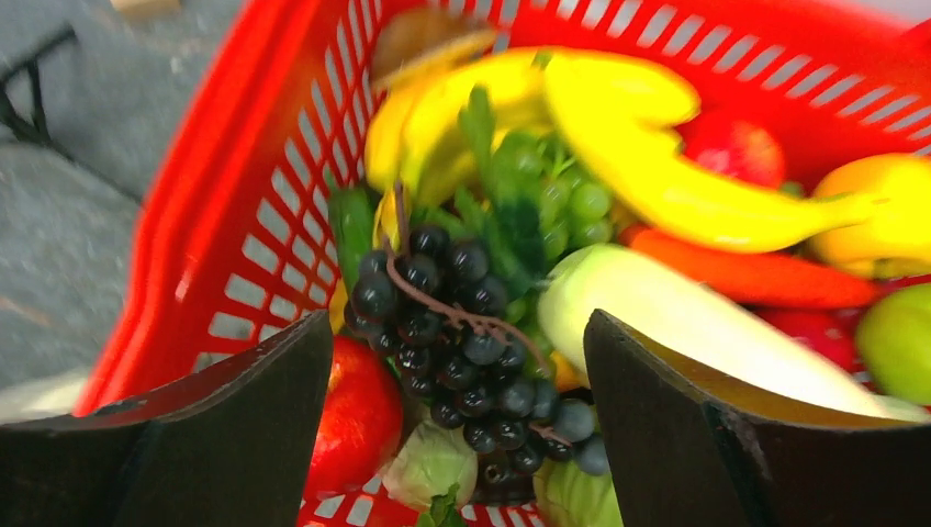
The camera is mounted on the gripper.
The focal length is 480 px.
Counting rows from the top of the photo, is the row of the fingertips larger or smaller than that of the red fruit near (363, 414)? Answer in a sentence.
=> The row number is smaller for the fingertips.
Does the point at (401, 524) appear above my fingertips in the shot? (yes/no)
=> No.
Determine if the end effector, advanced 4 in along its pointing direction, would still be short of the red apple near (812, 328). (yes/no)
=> no
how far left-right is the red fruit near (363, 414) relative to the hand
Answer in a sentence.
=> The left/right gap between the gripper fingers and the red fruit near (363, 414) measures 4.3 cm left.
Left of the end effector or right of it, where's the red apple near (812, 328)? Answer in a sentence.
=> To line up with the red apple near (812, 328), the gripper must shift right.
